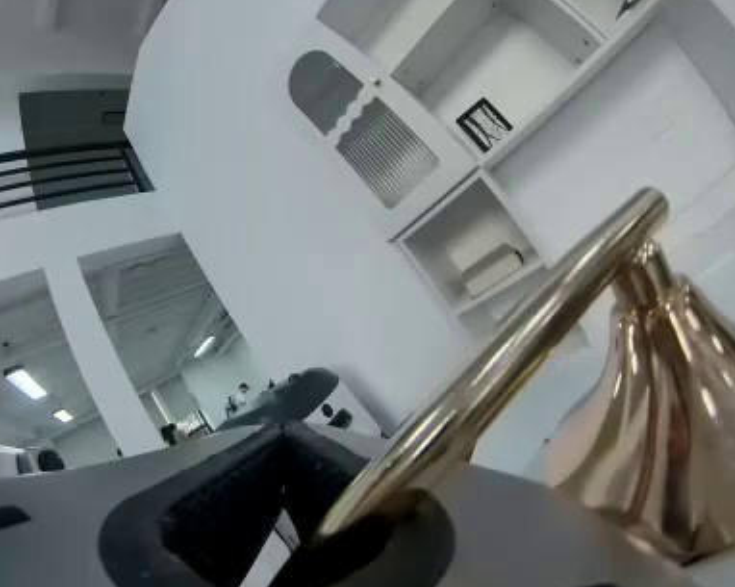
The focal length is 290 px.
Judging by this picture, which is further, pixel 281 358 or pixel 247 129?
pixel 281 358

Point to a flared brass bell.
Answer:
(707, 410)

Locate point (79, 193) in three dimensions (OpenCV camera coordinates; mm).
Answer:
(-2269, -823, 1531)

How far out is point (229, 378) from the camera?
4927 millimetres

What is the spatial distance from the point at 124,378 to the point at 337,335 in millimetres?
1145

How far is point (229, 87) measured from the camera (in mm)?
1207

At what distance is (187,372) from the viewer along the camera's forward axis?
477.4 cm

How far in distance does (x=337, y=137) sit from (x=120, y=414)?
1.562m

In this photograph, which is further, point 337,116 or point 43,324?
point 43,324

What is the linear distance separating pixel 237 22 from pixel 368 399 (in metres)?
2.026

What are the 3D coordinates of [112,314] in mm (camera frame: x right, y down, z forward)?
(-2396, 234, 2087)

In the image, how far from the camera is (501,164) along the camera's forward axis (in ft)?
2.656

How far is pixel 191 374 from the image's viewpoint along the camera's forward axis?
4784 mm

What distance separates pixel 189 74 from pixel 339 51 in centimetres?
138.4

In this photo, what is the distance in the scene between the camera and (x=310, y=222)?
4.140ft

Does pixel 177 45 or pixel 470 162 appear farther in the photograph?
pixel 177 45

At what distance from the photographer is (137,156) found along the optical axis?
6.132ft

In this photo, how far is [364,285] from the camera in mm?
1234
